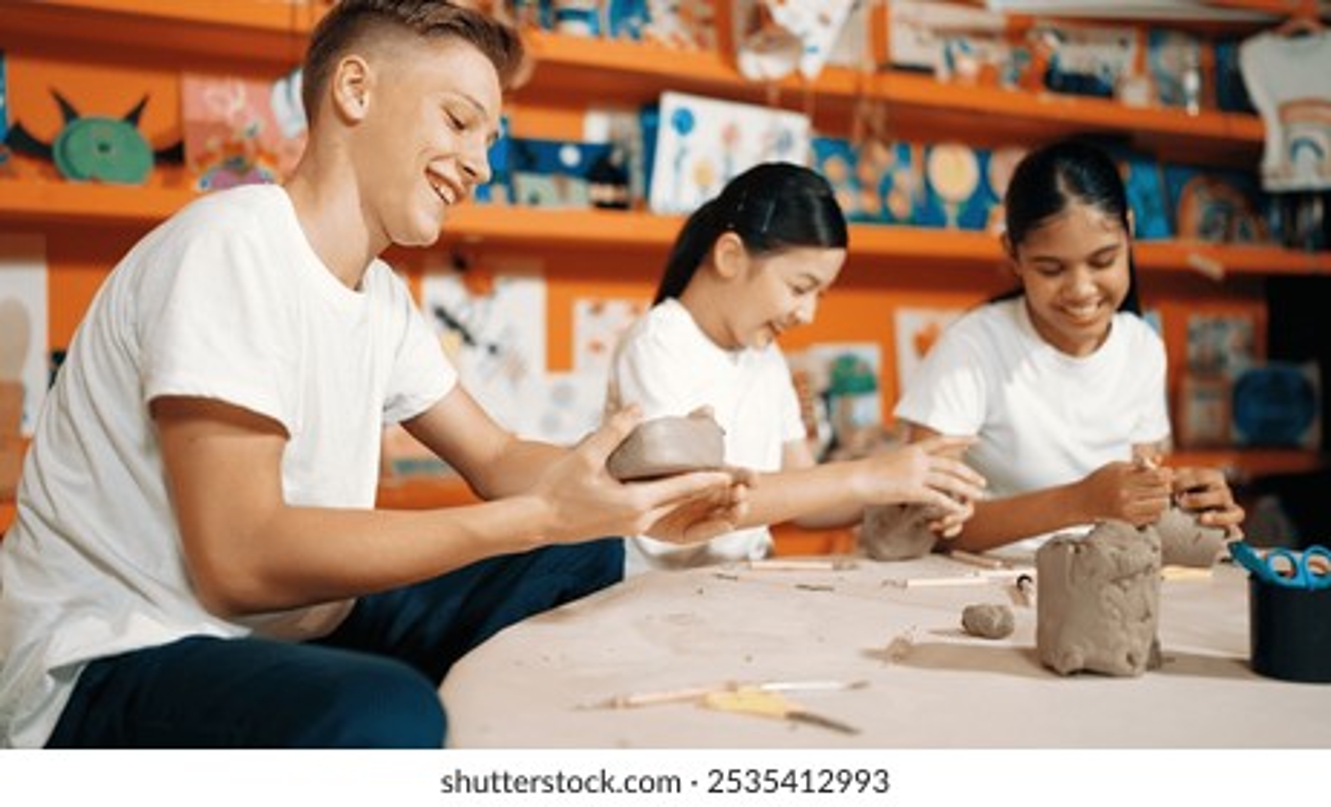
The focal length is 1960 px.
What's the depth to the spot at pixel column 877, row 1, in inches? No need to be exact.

Somewhere near 154 in.

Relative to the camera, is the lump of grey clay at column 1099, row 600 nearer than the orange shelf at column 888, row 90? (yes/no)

yes

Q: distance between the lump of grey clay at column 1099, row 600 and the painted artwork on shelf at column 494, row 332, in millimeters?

It comes to 1811 mm.

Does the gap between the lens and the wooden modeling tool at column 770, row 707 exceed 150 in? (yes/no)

no

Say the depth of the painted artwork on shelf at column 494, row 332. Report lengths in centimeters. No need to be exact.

Somewhere near 361 cm.

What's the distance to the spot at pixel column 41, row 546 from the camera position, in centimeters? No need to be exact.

211 cm, roughly.

